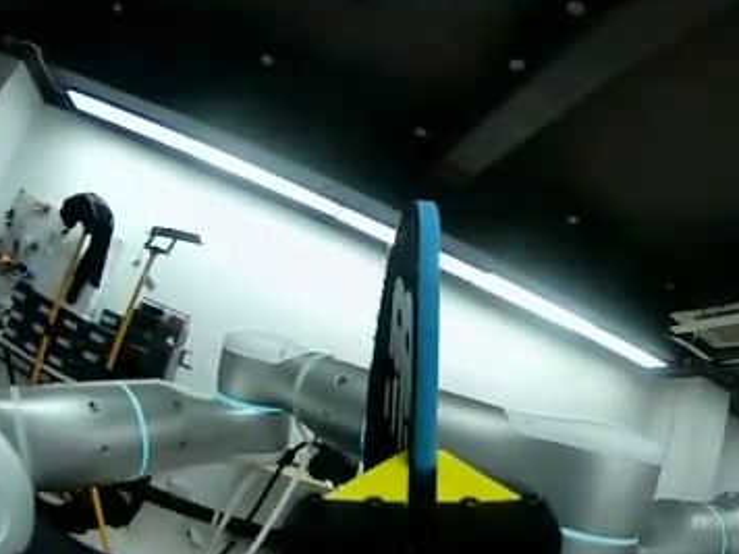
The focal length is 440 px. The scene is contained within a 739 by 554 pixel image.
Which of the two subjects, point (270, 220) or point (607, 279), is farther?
point (607, 279)

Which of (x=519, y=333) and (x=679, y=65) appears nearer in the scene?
(x=679, y=65)

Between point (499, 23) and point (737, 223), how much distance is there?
235.7cm

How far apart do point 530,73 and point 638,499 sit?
2.217m

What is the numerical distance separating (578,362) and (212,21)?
14.263ft

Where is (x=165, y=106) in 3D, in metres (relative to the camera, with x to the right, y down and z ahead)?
(-1.567, -1.286, 2.879)

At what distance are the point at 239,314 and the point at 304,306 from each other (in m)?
0.486

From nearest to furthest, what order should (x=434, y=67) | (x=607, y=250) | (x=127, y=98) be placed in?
(x=434, y=67) → (x=127, y=98) → (x=607, y=250)

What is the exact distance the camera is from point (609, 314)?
3618 millimetres

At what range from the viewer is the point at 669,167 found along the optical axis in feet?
7.916

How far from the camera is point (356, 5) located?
230.2 centimetres

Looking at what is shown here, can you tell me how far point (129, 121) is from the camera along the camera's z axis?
9.540ft

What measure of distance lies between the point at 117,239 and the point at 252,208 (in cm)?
110.0

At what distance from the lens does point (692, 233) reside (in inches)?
112.27

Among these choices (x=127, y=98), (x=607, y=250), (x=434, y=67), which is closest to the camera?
(x=434, y=67)

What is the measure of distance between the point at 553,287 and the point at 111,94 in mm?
3985

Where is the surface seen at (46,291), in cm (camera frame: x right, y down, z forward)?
(-223.8, 6.3, 241.0)

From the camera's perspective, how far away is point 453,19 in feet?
7.128

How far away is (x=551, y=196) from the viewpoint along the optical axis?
329.7cm

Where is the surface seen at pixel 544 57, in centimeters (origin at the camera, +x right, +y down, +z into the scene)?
(84.4, -112.1, 186.9)

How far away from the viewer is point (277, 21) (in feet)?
8.512

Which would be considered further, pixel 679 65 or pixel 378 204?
pixel 378 204

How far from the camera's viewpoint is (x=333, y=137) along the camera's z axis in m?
3.234
